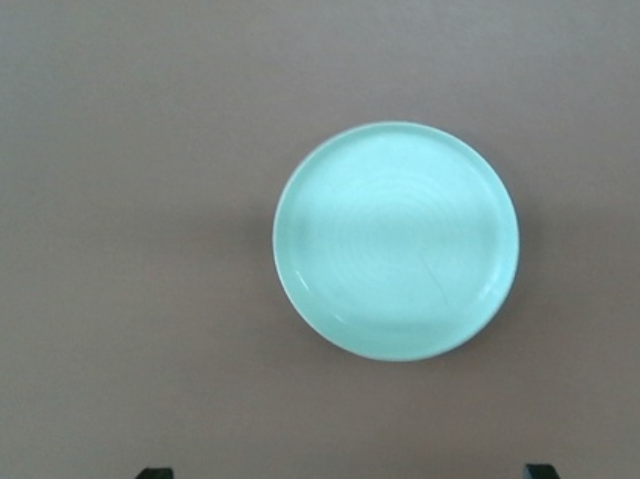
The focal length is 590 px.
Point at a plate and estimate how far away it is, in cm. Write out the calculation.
Pixel: (397, 221)
Opposite edges: (274, 241), (518, 241)
Size in the image = 518 - 274 = 244 px
Actual size ≈ 18.5 cm
Depth = focal length × actual size / size in the image = 590 × 18.5 / 244 = 44.7 cm
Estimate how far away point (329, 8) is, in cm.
41.7
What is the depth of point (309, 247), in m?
0.46
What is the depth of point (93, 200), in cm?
46.1
